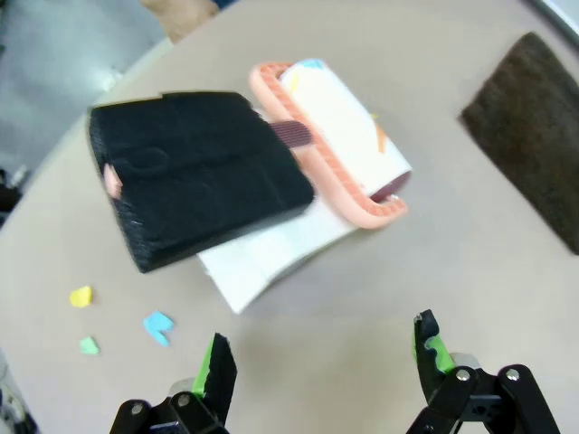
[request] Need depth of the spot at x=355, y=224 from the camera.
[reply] About 7.3 inches.
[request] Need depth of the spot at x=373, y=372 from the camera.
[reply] About 8.7 inches.
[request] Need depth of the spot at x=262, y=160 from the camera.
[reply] About 5.8 inches.
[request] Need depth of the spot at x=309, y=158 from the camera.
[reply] About 7.4 inches.
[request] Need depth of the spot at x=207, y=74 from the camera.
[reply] About 11.2 inches.
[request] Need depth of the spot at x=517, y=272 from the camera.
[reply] About 8.4 inches.
